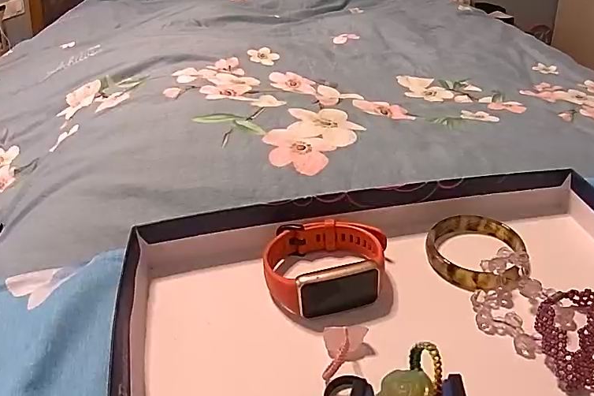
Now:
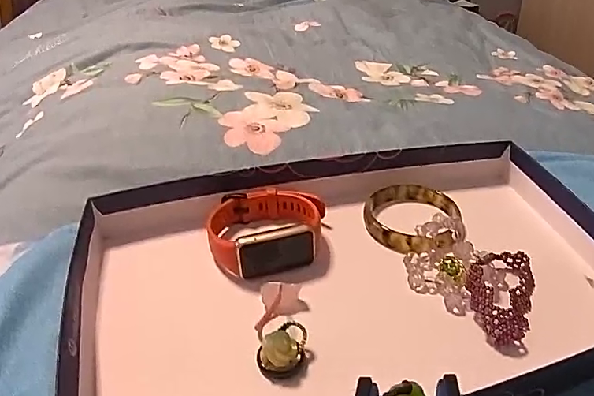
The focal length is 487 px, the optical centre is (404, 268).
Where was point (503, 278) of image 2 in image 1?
[571, 317]
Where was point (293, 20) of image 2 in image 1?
[331, 33]
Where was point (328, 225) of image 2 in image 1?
[389, 258]
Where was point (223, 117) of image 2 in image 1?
[267, 134]
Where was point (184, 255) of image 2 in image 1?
[236, 286]
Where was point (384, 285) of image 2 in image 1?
[450, 324]
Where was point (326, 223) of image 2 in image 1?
[388, 257]
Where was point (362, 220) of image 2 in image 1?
[425, 253]
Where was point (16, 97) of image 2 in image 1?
[49, 108]
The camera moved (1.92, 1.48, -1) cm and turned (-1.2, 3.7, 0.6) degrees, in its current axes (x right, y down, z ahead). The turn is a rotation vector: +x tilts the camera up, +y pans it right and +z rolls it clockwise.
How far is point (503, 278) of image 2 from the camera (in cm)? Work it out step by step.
Same point in image 1: (571, 317)
Lens distortion: too large to triangulate
Estimated depth ≈ 26.9 cm
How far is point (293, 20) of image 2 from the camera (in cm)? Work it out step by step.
Same point in image 1: (331, 33)
Lens distortion: too large to triangulate
Estimated depth ≈ 105.3 cm
